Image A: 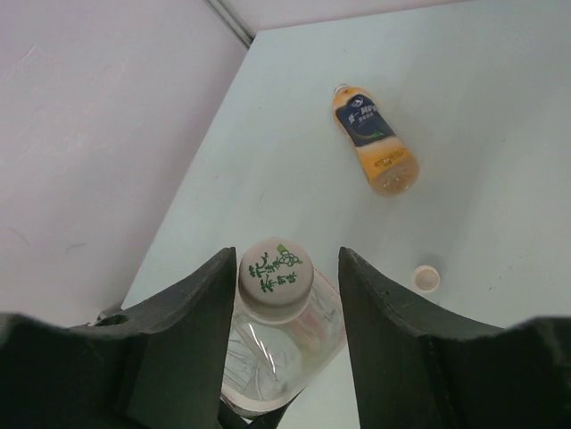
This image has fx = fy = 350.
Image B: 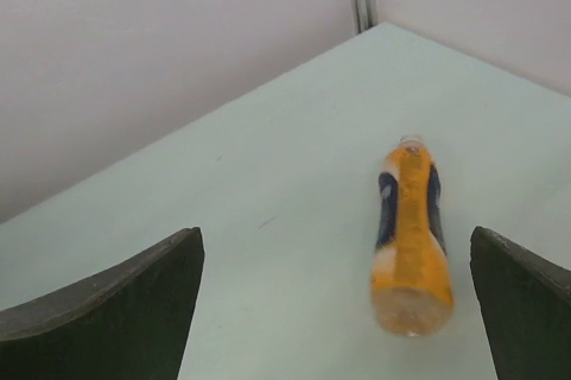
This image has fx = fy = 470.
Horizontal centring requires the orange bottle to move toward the left.
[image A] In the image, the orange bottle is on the right.
